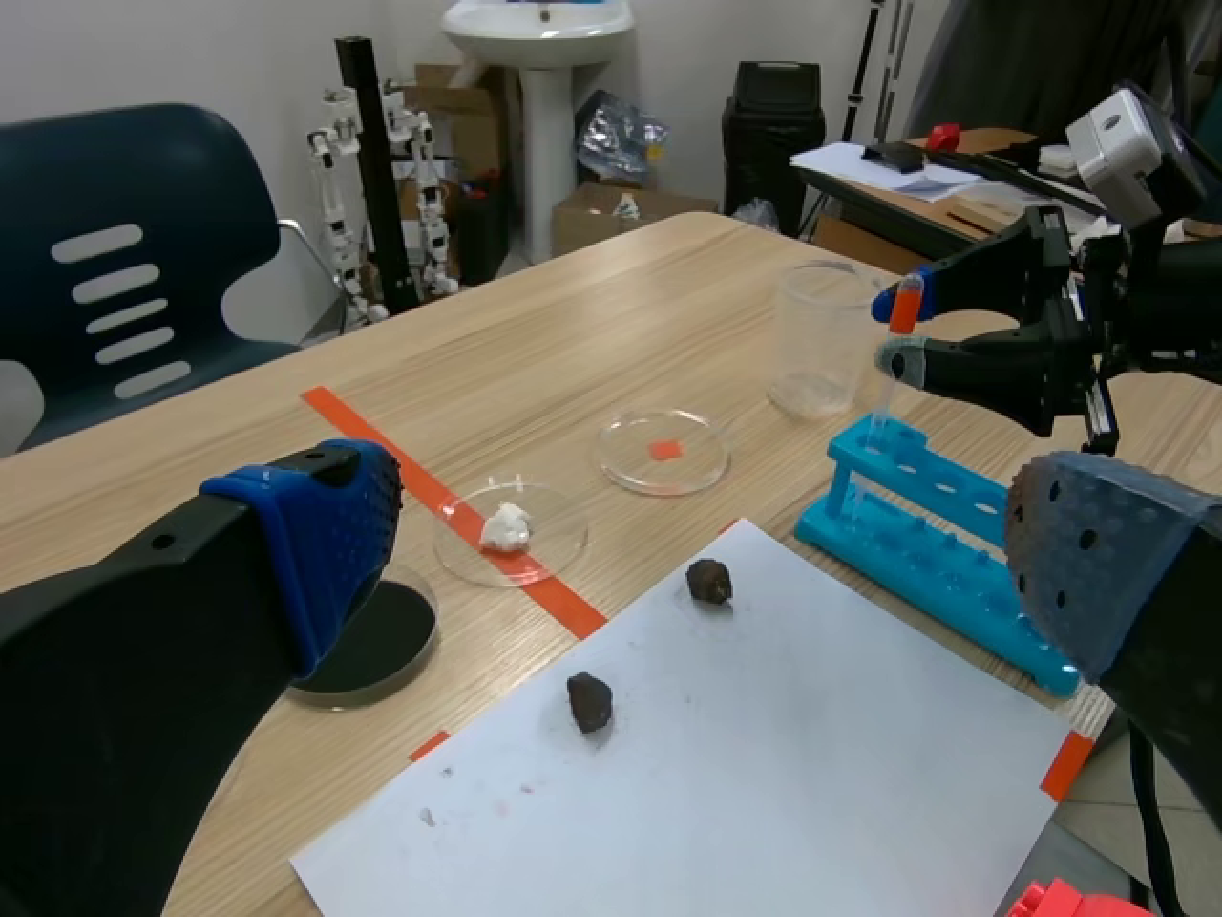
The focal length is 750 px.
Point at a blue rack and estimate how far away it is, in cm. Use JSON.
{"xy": [948, 577], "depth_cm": 40.8}
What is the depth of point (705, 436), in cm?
53.0
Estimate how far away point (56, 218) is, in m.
0.892
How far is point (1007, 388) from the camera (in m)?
0.343
